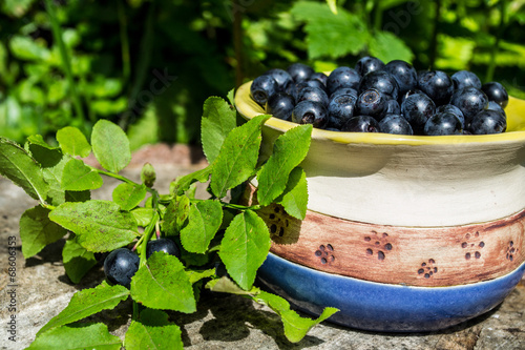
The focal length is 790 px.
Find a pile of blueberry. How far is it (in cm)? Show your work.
Pixel: (382, 99)
Edge pixels: (250, 90), (504, 107)
Size in the image = sqrt((504 - 250)^2 + (107 - 90)^2) = 255 px
Physical size: about 7.4 cm
Depth = focal length * physical size / size in the image = 790 * 7.4 / 255 = 22.9 cm
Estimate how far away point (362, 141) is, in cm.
20.2
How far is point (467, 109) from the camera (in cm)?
23.0
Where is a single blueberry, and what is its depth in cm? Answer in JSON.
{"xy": [121, 266], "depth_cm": 21.8}
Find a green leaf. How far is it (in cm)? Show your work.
Pixel: (88, 304)
Edge pixels: (39, 331), (125, 287)
Size in the image = sqrt((125 - 39)^2 + (331 - 287)^2) = 97 px
Physical size: about 2.5 cm
Depth = focal length * physical size / size in the image = 790 * 2.5 / 97 = 20.4 cm
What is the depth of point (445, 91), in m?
0.236
